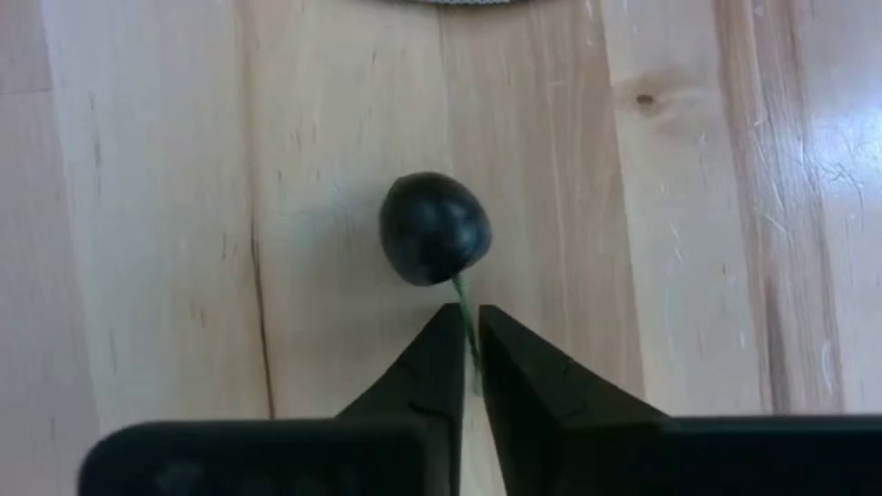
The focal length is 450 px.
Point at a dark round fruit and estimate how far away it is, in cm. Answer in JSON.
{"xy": [433, 218], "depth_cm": 9.8}
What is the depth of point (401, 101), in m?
0.110
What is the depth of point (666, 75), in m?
0.117
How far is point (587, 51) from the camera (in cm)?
11.4
